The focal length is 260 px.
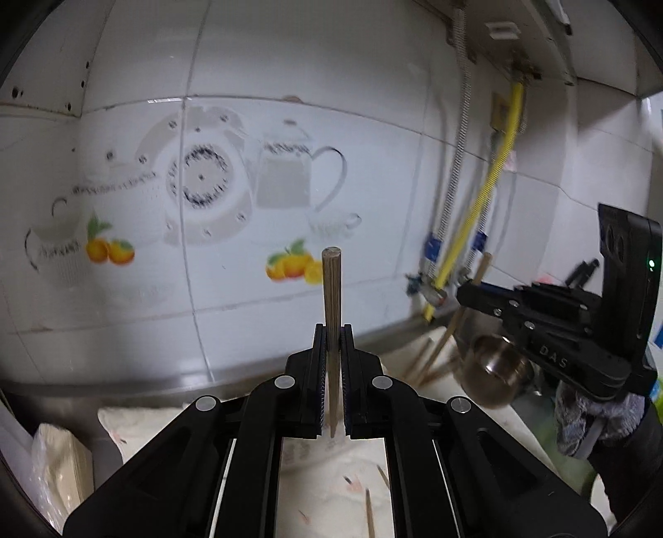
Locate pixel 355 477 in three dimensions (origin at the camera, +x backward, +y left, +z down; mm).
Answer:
(-294, -34, 324)

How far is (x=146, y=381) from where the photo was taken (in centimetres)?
27.5

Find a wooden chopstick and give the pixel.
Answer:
[332, 315]

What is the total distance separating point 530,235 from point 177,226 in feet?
2.198

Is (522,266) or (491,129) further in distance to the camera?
(522,266)

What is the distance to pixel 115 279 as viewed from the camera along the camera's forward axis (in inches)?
8.36

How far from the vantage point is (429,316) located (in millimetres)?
534

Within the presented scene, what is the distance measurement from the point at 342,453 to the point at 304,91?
0.510m

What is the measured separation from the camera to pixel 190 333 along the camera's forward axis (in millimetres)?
292

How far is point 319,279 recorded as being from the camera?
0.362 meters

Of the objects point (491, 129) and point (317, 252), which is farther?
point (491, 129)

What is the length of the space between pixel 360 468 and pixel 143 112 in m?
0.544

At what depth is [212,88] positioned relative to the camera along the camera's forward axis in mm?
189

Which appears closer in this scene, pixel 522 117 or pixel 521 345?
pixel 521 345

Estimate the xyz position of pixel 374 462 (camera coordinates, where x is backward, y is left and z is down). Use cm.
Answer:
(-32.0, -6.6, 31.7)

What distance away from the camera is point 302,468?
0.296 metres

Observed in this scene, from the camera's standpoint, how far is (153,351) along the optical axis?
0.270 m

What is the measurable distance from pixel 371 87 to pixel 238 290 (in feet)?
1.034
